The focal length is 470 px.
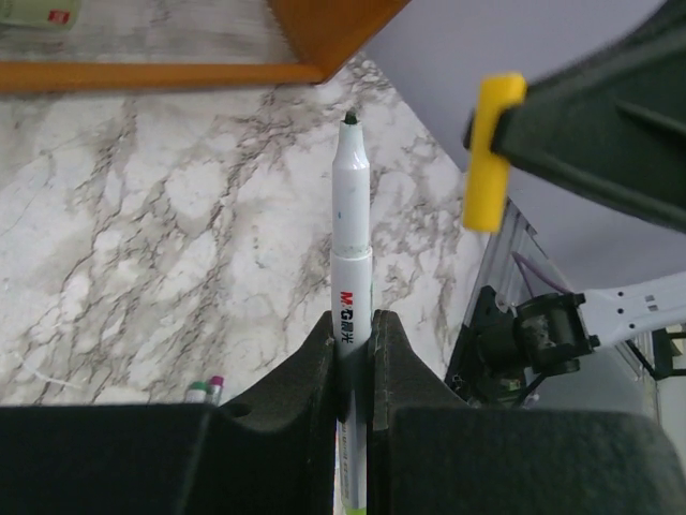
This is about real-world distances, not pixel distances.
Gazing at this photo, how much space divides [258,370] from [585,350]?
0.332 meters

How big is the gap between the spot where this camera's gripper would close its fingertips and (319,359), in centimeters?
5.0

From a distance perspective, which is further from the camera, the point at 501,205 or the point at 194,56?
the point at 194,56

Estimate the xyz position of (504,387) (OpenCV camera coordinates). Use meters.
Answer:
(0.211, 0.170, 0.589)

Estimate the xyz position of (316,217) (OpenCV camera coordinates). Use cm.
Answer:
(-2.6, -4.2, 49.4)

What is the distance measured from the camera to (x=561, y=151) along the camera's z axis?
0.393ft

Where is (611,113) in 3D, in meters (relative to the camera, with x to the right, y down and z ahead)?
(0.072, -0.039, 0.119)

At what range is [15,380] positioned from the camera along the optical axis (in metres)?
0.290

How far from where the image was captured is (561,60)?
23.96 inches

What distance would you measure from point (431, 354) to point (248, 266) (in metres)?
0.240

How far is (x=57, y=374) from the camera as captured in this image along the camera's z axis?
30.4 centimetres

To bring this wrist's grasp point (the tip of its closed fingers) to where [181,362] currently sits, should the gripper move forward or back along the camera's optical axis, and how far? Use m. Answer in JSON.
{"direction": "forward", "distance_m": 0.205}

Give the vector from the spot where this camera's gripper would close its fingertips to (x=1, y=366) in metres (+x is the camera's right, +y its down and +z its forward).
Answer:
(-0.206, 0.044, 0.140)

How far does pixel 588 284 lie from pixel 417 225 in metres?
0.430

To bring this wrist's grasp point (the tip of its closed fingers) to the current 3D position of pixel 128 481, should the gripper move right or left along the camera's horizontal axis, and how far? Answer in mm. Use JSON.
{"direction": "left", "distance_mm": 20}

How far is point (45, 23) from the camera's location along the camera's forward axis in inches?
14.06

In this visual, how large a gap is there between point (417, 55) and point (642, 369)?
2.654ft

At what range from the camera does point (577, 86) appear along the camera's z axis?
0.116 meters

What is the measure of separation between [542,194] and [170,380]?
0.643 meters

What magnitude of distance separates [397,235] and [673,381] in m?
2.575

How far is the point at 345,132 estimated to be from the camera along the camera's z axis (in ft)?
0.309

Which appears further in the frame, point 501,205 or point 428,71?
point 428,71

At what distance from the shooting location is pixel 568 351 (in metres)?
0.473

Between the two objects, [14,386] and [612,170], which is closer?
[612,170]

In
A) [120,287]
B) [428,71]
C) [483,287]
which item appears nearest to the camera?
[120,287]

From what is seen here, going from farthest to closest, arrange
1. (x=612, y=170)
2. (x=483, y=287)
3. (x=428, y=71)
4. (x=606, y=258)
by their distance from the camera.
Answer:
1. (x=606, y=258)
2. (x=428, y=71)
3. (x=483, y=287)
4. (x=612, y=170)

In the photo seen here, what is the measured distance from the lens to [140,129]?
1.320 feet
